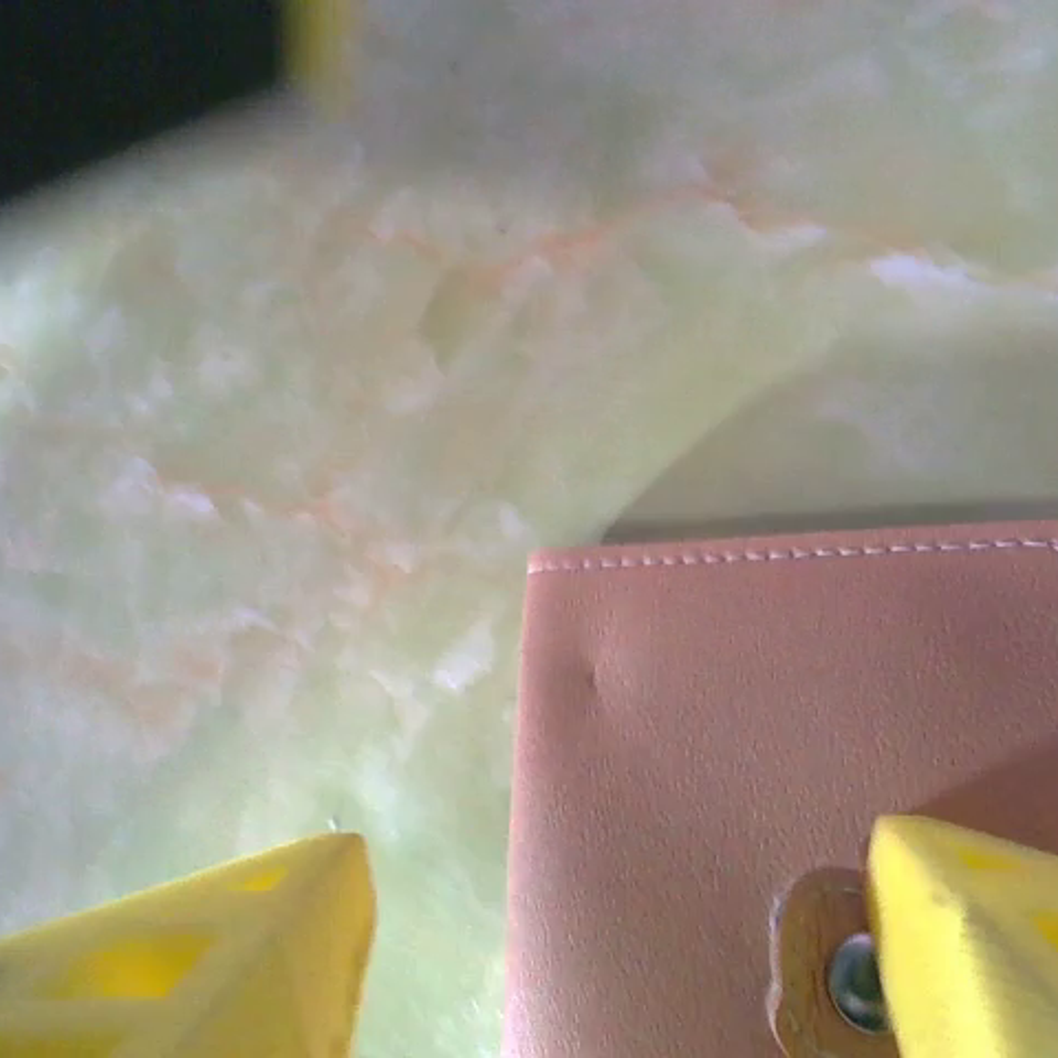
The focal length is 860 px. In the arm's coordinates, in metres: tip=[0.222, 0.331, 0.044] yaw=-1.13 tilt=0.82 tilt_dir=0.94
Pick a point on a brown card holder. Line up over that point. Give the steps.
Brown card holder: pixel (774, 706)
Where the gripper would land: (671, 853)
Error right in the picture ~ 0.014 m
Error up in the picture ~ 0.016 m
Picture right, in the arm's axes = (cos(yaw), sin(yaw)) = (cos(-1.13), sin(-1.13)) = (0.427, -0.904)
Picture up, in the arm's axes = (-sin(yaw), cos(yaw)) = (0.904, 0.427)
Move = error right * picture right + error up * picture up = 0.014 * (0.427, -0.904) + 0.016 * (0.904, 0.427) = (0.020, -0.006) m
Target = tip + move = (0.222, 0.331) + (0.020, -0.006) = (0.242, 0.325) m
Length of the move = sqrt(0.020**2 + (-0.006)**2) = 0.021 m
Lined up before moving (within 0.02 m)? 0.021 >= 0.02, so no
